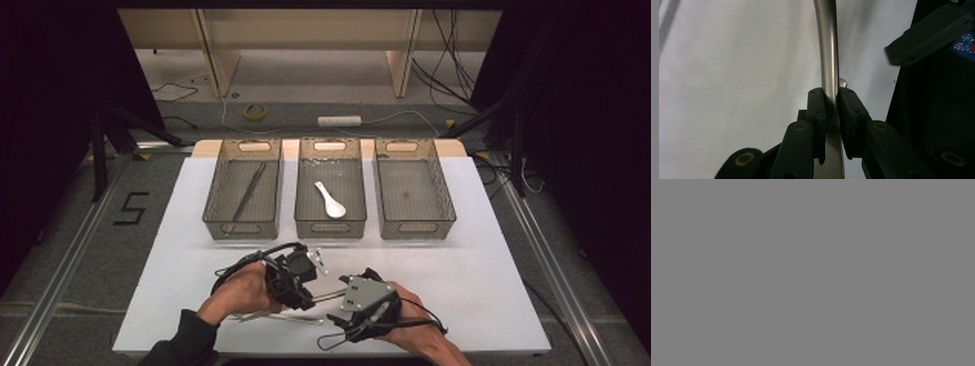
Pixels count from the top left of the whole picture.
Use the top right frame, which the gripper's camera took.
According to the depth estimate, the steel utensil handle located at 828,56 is 8.7 cm from the camera.
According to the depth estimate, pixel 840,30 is 16.2 cm from the camera.
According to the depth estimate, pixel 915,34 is 9.6 cm from the camera.
